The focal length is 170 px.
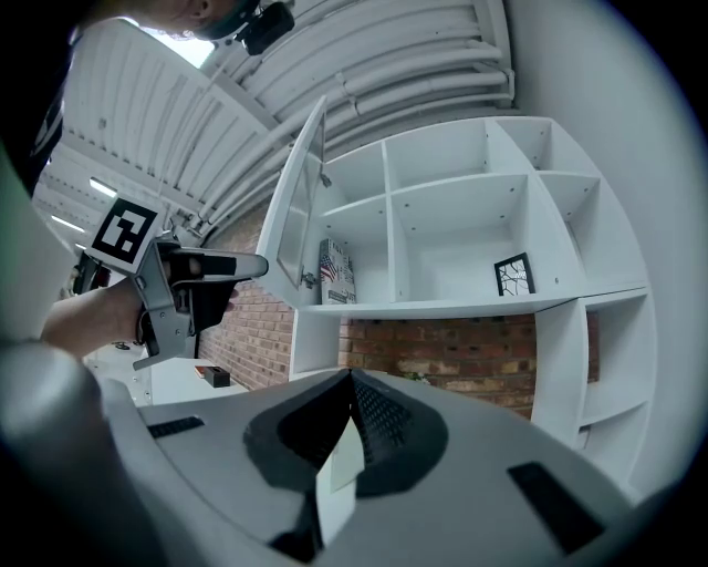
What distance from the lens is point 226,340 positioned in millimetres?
1190

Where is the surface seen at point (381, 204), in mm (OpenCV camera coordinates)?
(79, -238, 468)

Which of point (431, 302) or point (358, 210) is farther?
point (358, 210)

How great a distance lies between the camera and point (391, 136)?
505 millimetres

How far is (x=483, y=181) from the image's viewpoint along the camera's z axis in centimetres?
32.7

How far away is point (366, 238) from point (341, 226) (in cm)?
11.9

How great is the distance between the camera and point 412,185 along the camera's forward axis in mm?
672

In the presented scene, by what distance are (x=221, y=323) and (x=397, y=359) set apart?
1.578 metres

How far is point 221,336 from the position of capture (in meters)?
1.248

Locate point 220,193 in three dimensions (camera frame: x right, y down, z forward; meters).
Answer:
(-1.459, -0.991, 1.400)

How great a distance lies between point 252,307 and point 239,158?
5.569 ft

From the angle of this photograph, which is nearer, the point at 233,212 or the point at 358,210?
the point at 358,210

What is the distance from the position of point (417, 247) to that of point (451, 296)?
0.718 feet

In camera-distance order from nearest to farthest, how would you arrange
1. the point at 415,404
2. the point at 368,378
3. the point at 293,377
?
the point at 415,404, the point at 368,378, the point at 293,377

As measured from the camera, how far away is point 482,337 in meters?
0.468

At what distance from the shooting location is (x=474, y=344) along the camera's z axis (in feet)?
1.560

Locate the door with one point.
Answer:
(295, 220)

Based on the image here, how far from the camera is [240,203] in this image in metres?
1.540
